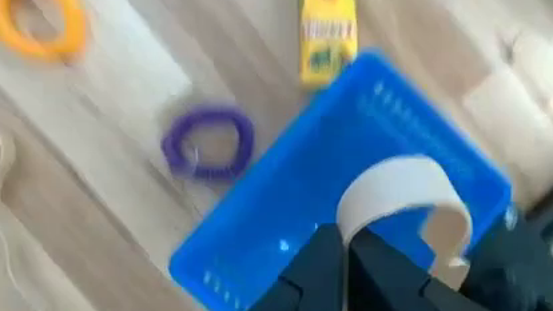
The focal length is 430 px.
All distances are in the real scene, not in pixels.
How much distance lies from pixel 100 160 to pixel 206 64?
86 millimetres

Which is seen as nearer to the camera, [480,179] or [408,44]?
[480,179]

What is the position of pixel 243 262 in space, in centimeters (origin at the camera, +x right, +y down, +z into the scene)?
(-2.0, 6.6, 27.0)

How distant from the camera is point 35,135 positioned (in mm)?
265

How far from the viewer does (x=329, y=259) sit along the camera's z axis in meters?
0.081

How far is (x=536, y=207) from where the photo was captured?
279mm

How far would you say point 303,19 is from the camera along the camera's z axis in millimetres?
262

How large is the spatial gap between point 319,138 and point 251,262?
0.089 m

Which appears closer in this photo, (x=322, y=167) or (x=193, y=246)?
(x=193, y=246)

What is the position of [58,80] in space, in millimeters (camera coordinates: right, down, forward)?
(-129, -44, 267)

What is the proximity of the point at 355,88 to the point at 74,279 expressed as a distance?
199 mm

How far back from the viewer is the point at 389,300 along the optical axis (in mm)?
66

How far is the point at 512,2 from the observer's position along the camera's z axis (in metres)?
0.287

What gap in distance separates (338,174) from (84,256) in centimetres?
16.1

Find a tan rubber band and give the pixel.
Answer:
[408, 175]

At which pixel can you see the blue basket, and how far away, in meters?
(271, 234), 0.271 meters

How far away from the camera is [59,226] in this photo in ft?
0.867

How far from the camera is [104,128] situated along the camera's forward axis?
0.878 ft

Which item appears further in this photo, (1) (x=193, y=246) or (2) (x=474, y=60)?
(2) (x=474, y=60)
